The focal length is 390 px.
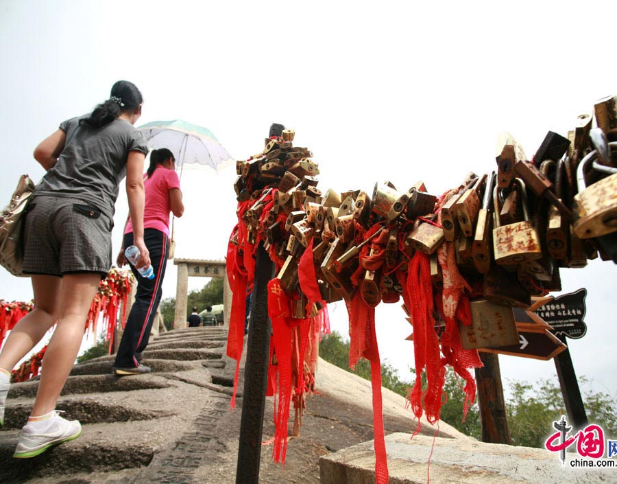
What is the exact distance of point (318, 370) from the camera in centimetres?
502

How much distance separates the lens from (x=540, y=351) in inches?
108

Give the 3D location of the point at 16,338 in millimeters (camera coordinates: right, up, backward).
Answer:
(-1496, -492, -1997)

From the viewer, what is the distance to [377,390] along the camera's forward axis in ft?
3.94

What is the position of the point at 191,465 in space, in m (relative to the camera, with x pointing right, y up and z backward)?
(-0.59, -1.12, -1.96)

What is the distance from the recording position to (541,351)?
275cm

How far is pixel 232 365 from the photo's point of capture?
162 inches

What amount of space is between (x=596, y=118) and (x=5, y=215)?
2537mm

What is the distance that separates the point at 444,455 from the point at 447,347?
870 millimetres

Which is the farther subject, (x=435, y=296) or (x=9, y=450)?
(x=9, y=450)

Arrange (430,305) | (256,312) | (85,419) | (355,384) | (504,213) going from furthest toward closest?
1. (355,384)
2. (85,419)
3. (256,312)
4. (430,305)
5. (504,213)

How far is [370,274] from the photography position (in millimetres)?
1138

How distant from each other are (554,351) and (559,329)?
558mm

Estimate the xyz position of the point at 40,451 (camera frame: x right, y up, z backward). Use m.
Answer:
(-1.33, -1.04, -1.93)

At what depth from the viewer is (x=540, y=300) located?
7.15 feet

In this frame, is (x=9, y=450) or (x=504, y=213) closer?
(x=504, y=213)

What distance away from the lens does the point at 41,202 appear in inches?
83.4

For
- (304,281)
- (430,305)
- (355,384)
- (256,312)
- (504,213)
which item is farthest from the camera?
(355,384)

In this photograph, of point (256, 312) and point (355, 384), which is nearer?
point (256, 312)

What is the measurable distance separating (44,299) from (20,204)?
53 cm

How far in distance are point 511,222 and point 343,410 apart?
3.10 meters

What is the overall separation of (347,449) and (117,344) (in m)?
5.94

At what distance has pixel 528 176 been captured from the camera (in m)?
0.81
